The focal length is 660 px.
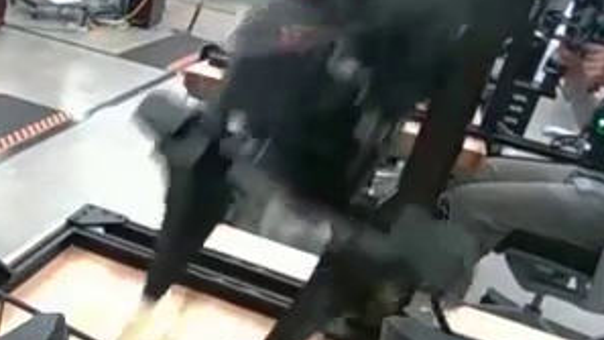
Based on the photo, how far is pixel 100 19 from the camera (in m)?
5.240

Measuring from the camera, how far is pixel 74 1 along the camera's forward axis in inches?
199.54

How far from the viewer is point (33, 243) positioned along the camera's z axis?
69.7cm

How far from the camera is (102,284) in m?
0.688

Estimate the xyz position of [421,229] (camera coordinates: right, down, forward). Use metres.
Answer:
(0.056, 0.029, 0.334)

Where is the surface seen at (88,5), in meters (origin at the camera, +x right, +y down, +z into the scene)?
(-1.698, -1.316, 5.148)

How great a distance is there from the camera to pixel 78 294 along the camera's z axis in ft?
2.151

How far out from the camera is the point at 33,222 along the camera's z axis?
7.576ft

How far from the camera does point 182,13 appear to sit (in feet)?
17.331

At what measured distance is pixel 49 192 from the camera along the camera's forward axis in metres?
2.552

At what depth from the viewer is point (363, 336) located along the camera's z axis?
0.705m

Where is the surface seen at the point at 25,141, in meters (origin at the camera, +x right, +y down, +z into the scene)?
(-1.300, -0.143, 2.953)

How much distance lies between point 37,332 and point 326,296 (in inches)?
10.49
